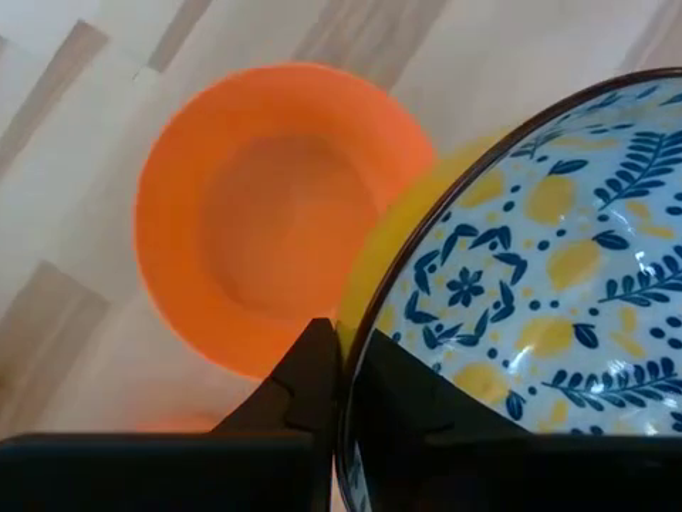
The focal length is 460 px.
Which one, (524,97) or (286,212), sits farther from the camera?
(524,97)

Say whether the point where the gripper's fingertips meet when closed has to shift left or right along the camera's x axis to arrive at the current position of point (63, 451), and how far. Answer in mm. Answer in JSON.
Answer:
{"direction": "left", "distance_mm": 21}

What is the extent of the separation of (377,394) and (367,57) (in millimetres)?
181

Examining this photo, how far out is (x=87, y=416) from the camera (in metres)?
0.201

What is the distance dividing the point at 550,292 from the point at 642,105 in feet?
0.181

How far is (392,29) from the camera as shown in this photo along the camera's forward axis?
21.8 centimetres

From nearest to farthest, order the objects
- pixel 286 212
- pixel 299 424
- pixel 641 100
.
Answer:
pixel 299 424, pixel 641 100, pixel 286 212

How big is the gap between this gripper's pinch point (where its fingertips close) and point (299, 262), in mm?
105

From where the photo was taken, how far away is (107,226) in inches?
7.88

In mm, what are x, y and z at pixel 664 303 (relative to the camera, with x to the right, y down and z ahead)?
(93, 14, 141)

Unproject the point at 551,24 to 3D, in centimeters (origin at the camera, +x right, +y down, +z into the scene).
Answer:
(10.0, -11.1, 23.1)

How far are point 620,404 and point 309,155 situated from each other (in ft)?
0.486

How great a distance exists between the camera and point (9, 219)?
193mm

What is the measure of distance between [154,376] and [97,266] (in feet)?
0.186

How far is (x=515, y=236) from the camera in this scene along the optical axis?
0.133 meters

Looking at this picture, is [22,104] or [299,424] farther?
[22,104]

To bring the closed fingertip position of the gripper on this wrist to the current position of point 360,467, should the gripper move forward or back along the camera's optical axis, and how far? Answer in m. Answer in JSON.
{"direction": "back", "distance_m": 0.022}

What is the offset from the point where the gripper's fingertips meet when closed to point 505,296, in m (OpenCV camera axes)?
(0.047, -0.008, 0.030)

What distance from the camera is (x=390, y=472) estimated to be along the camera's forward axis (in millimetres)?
72

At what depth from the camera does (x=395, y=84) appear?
21.9cm

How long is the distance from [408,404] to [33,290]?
19.7 centimetres

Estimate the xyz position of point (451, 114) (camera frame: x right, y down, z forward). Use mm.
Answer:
(51, -67, 224)

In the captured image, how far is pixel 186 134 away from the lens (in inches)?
6.71

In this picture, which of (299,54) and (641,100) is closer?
(641,100)

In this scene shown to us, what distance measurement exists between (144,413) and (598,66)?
273mm

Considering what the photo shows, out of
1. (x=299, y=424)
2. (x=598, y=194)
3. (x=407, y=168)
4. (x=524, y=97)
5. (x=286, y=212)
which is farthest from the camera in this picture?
(x=524, y=97)

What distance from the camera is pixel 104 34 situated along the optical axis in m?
0.197
